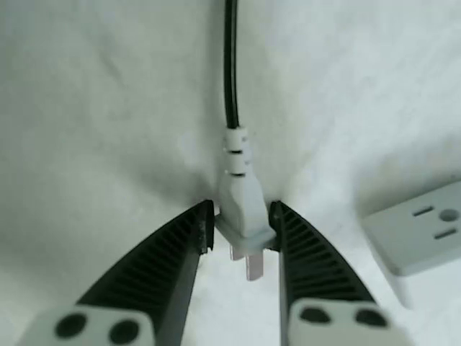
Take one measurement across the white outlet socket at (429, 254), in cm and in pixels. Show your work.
Actual span ≈ 3.3 cm
Edge pixels: (410, 200), (446, 300)
Span in pixels = √((446 - 410)² + (300 - 200)²) = 106 px
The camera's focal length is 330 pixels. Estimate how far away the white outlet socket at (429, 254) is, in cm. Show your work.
Distance = focal length × actual span / span in pixels = 330 × 3.3 / 106 = 10.3 cm
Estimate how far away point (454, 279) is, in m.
0.10
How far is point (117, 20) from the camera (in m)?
0.09
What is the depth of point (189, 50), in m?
0.10
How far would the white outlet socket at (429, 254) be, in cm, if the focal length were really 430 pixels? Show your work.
Distance = focal length × actual span / span in pixels = 430 × 3.3 / 106 = 13.4 cm
